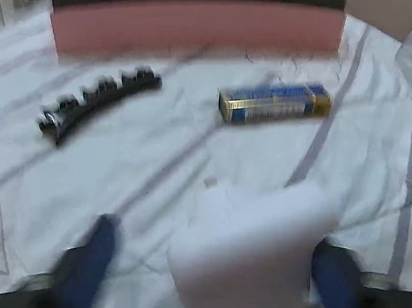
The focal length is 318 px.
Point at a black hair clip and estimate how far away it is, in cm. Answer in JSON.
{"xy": [97, 104], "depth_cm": 20.0}
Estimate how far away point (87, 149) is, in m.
0.176
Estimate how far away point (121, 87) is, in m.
0.212
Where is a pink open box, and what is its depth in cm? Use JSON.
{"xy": [197, 30], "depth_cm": 27.2}
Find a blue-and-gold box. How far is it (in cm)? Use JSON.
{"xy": [274, 104], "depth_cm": 20.5}
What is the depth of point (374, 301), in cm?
6.4
